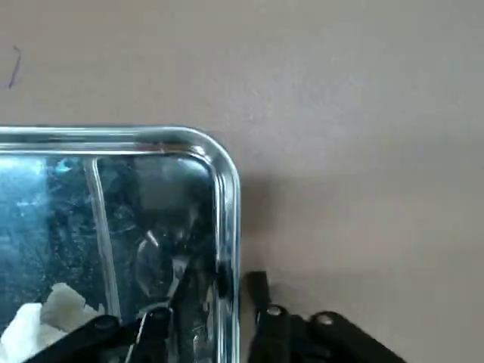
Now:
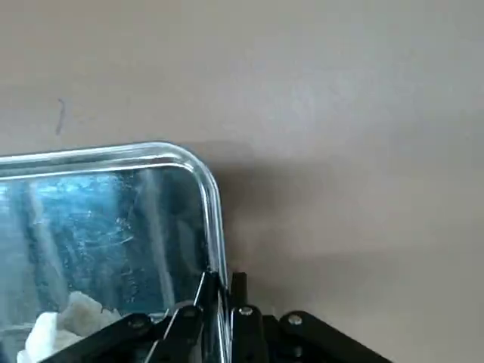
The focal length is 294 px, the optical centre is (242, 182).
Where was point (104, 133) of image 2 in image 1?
[63, 88]
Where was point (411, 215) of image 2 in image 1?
[395, 190]
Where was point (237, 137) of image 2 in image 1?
[211, 98]
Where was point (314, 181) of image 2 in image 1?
[294, 150]
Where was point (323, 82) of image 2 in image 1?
[305, 44]
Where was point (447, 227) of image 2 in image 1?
[431, 204]
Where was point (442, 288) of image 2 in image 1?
[426, 271]
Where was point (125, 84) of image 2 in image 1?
[89, 34]
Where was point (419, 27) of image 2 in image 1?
out of view
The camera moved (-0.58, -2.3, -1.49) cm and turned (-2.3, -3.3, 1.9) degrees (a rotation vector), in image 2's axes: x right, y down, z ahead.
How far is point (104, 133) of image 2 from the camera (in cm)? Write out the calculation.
Same point in image 1: (63, 88)
Lens distortion: small
Without the rotation = (63, 88) rotated by (2.3, 3.3, -1.9) degrees = (80, 84)
Disparity in y = 84 - 133 = -49 px
Pixels from centre = 84 - 182 = -98 px
Depth = (focal length × move down - pixels from centre × move ahead) / disparity = (294 × (-2.3) - (-98) × (-1.49)) / (-49) = (-676.2 - 146.02) / (-49) = -822.22 / (-49) = 16.8 cm
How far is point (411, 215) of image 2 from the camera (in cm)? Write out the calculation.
Same point in image 1: (395, 190)
Lens distortion: small
Without the rotation = (395, 190) rotated by (2.3, 3.3, -1.9) degrees = (417, 173)
Disparity in y = 173 - 215 = -42 px
Pixels from centre = 173 - 182 = -9 px
Depth = (focal length × move down - pixels from centre × move ahead) / disparity = (294 × (-2.3) - (-9) × (-1.49)) / (-42) = (-676.2 - 13.41) / (-42) = -689.61 / (-42) = 16.4 cm
